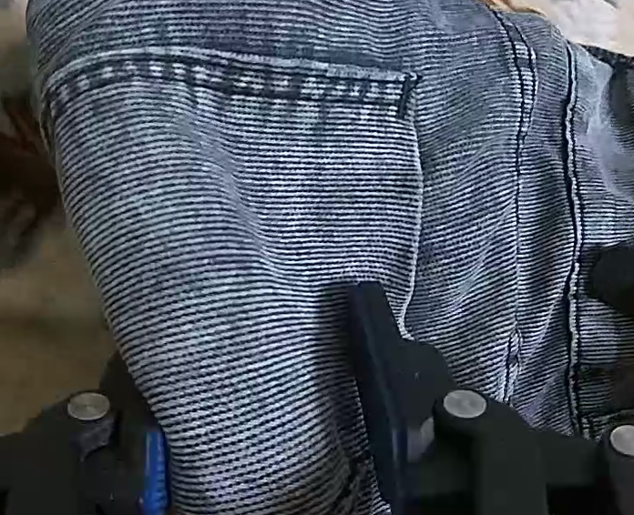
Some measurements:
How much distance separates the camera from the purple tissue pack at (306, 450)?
Can't see any purple tissue pack.
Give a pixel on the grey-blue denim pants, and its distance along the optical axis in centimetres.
(267, 141), 10.9 centimeters
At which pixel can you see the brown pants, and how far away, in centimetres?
No brown pants in this image.
